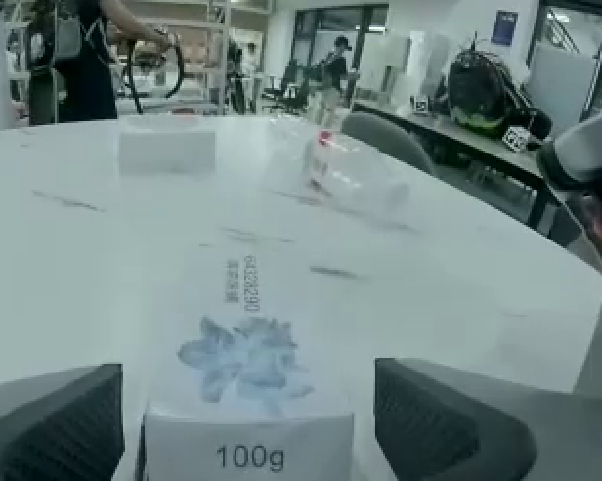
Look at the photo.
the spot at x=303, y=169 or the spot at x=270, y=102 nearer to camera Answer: spot at x=303, y=169
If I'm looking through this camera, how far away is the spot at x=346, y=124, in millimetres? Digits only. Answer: 745
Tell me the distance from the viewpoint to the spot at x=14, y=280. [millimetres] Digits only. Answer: 141
